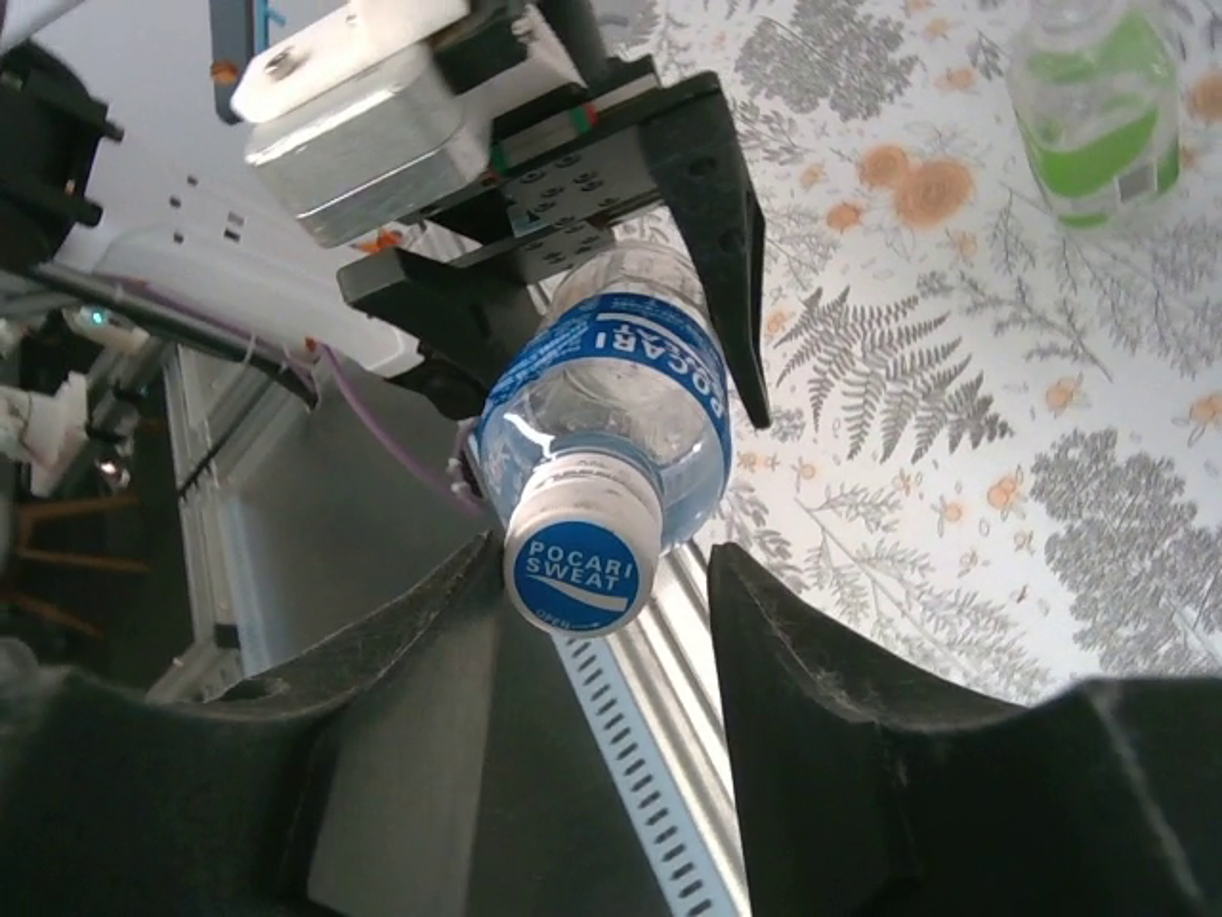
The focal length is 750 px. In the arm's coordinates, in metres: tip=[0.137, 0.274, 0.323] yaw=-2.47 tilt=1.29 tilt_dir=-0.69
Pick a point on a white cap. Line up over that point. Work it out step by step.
White cap: pixel (573, 554)
Going straight down, the gripper lands at: (605, 552)
Gap right in the picture ≈ -0.001 m
Gap up in the picture ≈ -0.003 m
Picture right, in the arm's axes = (cos(yaw), sin(yaw)) = (cos(-2.47), sin(-2.47)) = (-0.783, -0.622)
Picture up, in the arm's axes = (-sin(yaw), cos(yaw)) = (0.622, -0.783)
Move = gap right × picture right + gap up × picture up = -0.001 × (-0.783, -0.622) + (-0.003) × (0.622, -0.783) = (-0.001, 0.003) m
Goal = tip + move = (0.137, 0.274) + (-0.001, 0.003) = (0.136, 0.277) m
Length of the move = √((-0.001)² + 0.003²) = 0.003 m
Lined up already (within 0.02 m)? 0.003 < 0.02, so yes
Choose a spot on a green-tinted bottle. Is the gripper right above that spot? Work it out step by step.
Green-tinted bottle: pixel (1098, 96)
Going straight down, the gripper lands at: (605, 552)
Gap right in the picture ≈ 0.109 m
Gap up in the picture ≈ 0.212 m
Picture right, in the arm's axes = (cos(yaw), sin(yaw)) = (cos(-2.47), sin(-2.47)) = (-0.783, -0.622)
Picture up, in the arm's axes = (-sin(yaw), cos(yaw)) = (0.622, -0.783)
Move = gap right × picture right + gap up × picture up = 0.109 × (-0.783, -0.622) + 0.212 × (0.622, -0.783) = (0.047, -0.234) m
Goal = tip + move = (0.137, 0.274) + (0.047, -0.234) = (0.184, 0.040) m
Length of the move = √(0.047² + (-0.234)²) = 0.239 m
Lined up (within 0.02 m)? 0.239 ≥ 0.02, so no
